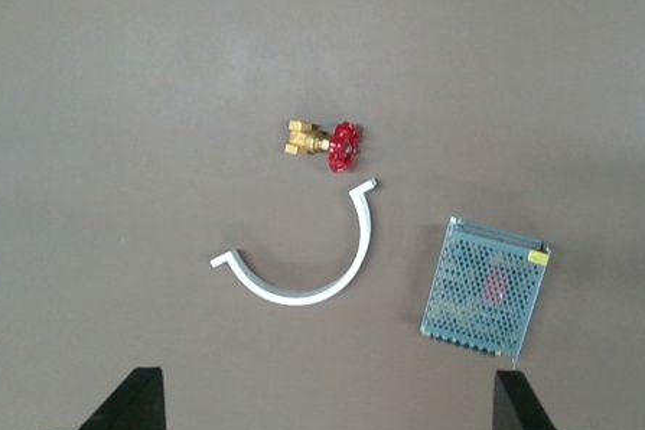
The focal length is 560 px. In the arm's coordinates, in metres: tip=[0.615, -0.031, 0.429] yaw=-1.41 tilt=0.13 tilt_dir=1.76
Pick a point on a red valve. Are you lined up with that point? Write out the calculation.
Red valve: at (345, 140)
Spot straight below the gripper: (407, 209)
Error right in the picture ≈ -0.059 m
Error up in the picture ≈ 0.074 m
Picture right, in the arm's axes = (cos(yaw), sin(yaw)) = (cos(-1.41), sin(-1.41)) = (0.160, -0.987)
Picture up, in the arm's axes = (-sin(yaw), cos(yaw)) = (0.987, 0.160)
Move = error right · picture right + error up · picture up = -0.059 · (0.160, -0.987) + 0.074 · (0.987, 0.160) = (0.064, 0.070) m
Goal = tip + move = (0.615, -0.031) + (0.064, 0.070) = (0.679, 0.039) m
Distance to move = √(0.064² + 0.070²) = 0.095 m
Lined up (within 0.02 m)? 0.095 ≥ 0.02, so no
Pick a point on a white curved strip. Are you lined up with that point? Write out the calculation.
White curved strip: at (283, 297)
Spot straight below the gripper: (407, 209)
Error right in the picture ≈ -0.134 m
Error up in the picture ≈ -0.094 m
Picture right, in the arm's axes = (cos(yaw), sin(yaw)) = (cos(-1.41), sin(-1.41)) = (0.160, -0.987)
Picture up, in the arm's axes = (-sin(yaw), cos(yaw)) = (0.987, 0.160)
Move = error right · picture right + error up · picture up = -0.134 · (0.160, -0.987) + (-0.094) · (0.987, 0.160) = (-0.114, 0.117) m
Goal = tip + move = (0.615, -0.031) + (-0.114, 0.117) = (0.501, 0.086) m
Distance to move = √((-0.114)² + 0.117²) = 0.163 m
Lined up (within 0.02 m)? 0.163 ≥ 0.02, so no
